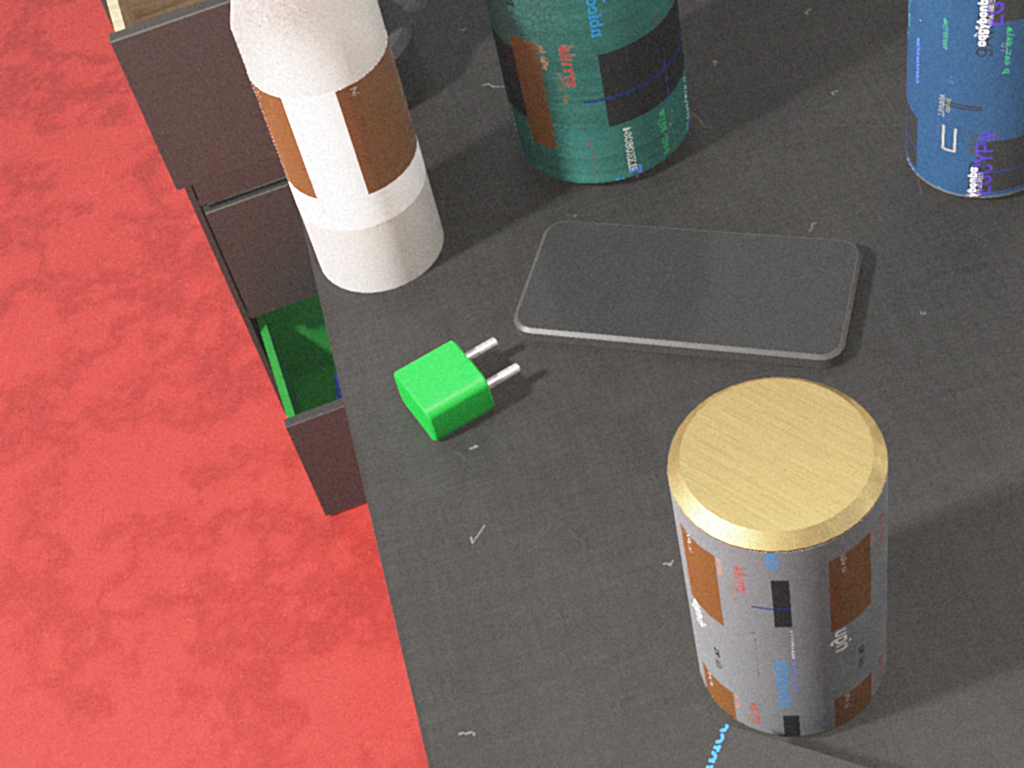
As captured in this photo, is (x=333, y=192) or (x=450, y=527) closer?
(x=450, y=527)

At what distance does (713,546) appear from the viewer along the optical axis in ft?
1.546

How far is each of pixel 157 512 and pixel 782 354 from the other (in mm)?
1185

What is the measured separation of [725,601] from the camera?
49.2 centimetres

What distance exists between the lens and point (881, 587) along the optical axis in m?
0.506

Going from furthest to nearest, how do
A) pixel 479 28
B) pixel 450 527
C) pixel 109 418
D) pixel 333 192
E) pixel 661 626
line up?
1. pixel 109 418
2. pixel 479 28
3. pixel 333 192
4. pixel 450 527
5. pixel 661 626

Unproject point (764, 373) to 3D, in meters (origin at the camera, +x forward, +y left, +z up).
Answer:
(0.656, -0.105, 0.004)

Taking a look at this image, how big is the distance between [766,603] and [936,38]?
0.279 m

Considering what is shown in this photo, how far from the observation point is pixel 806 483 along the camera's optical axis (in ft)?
1.536

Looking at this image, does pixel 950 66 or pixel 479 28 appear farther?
pixel 479 28

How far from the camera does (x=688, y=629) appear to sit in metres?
0.584

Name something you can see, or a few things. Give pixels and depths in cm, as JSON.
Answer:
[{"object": "can", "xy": [784, 551], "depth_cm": 46.0}]

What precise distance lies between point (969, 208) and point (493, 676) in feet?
0.983

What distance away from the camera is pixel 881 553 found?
0.492 m

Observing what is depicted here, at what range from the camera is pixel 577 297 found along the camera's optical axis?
691mm

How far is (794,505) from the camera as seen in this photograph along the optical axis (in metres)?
0.464

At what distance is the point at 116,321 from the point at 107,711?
0.544 m

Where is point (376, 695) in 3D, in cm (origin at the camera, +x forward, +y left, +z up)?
(152.2, 13.0, -29.9)
